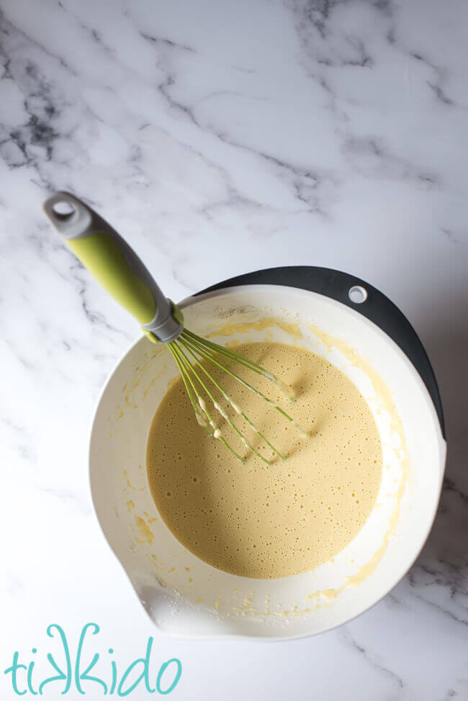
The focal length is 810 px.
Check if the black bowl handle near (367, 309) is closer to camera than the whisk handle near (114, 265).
No
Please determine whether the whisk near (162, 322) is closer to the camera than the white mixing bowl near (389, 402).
Yes
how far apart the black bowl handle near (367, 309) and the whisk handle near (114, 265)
201 mm
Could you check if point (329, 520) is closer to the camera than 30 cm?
No
